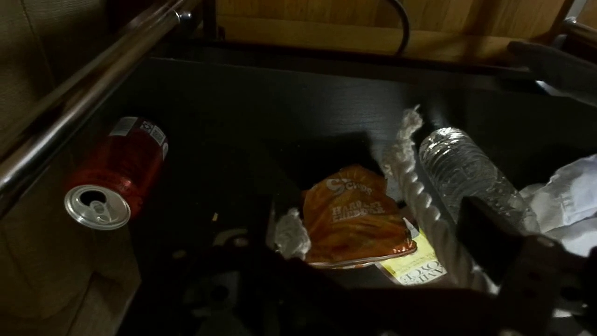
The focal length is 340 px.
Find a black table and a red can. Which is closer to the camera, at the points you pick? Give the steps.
Black table: at (243, 121), depth ≈ 39.7 cm
Red can: at (126, 168), depth ≈ 31.2 cm
Comparison: 31.2 < 39.7
Closer to the camera: red can
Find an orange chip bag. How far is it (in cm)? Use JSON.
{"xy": [354, 220], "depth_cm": 37.8}
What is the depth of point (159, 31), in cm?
33.8
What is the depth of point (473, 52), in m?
0.802
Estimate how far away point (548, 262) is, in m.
0.102
